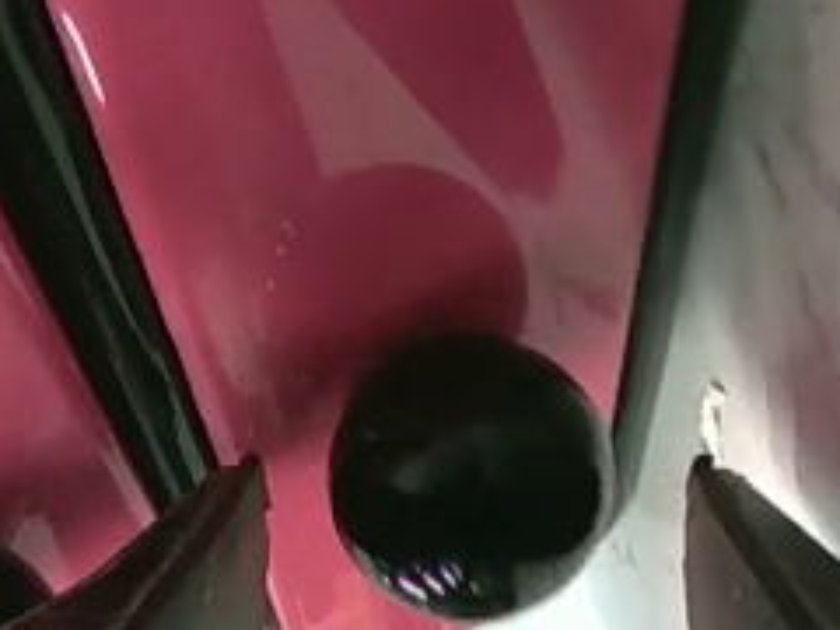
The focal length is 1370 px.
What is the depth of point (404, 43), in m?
0.107
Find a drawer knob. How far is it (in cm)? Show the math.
Position in the image: (470, 467)
Edges: (367, 374), (570, 577)
Apparent span = √((570 - 367)² + (577 - 374)²) = 287 px
Real span ≈ 3.0 cm
Depth = focal length × real span / apparent span = 1370 × 3.0 / 287 = 14.3 cm
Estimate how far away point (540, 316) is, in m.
0.146
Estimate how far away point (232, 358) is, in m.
0.133
